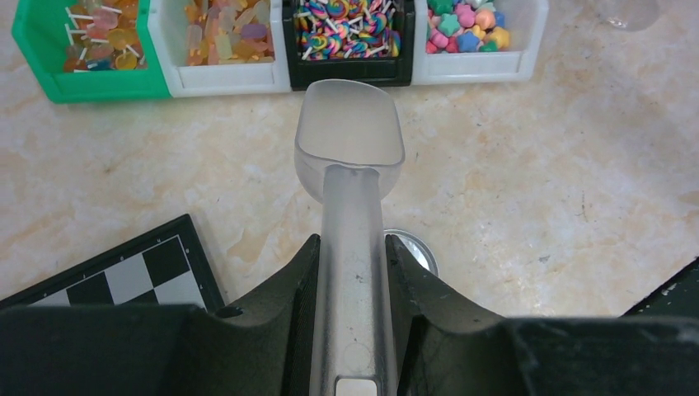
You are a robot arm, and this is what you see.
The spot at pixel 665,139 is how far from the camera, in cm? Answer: 36.8
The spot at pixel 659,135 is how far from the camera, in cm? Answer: 36.9
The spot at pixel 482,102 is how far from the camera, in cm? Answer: 38.1
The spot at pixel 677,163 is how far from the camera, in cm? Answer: 36.1
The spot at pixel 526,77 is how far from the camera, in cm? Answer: 35.6
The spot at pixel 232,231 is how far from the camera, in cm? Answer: 34.8
